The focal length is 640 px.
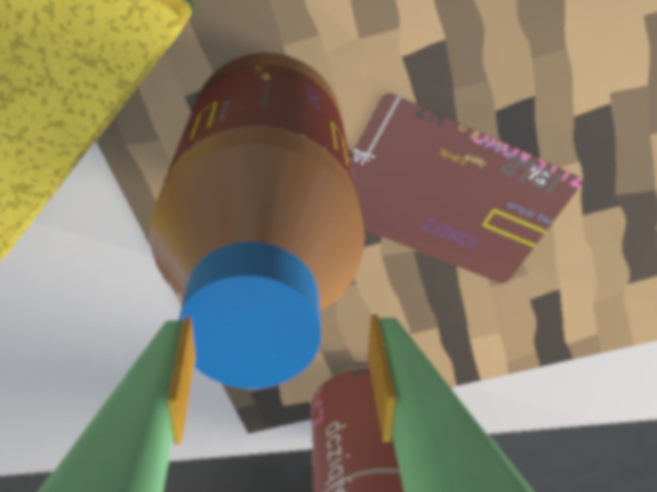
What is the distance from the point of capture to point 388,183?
246 mm

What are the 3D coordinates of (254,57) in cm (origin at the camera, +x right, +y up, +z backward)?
(-2.5, 6.4, -21.2)

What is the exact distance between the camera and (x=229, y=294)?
0.126 m

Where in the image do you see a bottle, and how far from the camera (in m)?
(259,219), 0.139 m

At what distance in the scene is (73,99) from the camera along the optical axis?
0.191 metres

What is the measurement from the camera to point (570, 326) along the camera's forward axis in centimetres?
28.9

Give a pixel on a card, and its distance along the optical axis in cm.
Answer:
(454, 190), 24.9 cm

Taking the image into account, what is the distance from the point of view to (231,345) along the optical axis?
0.435ft

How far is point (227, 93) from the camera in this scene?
0.185 metres

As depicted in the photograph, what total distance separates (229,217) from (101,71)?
0.267 ft

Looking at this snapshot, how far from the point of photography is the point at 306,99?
186 mm

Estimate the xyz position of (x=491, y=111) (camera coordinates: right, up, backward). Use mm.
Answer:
(59, 49, -234)

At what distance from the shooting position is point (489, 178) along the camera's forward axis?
248mm
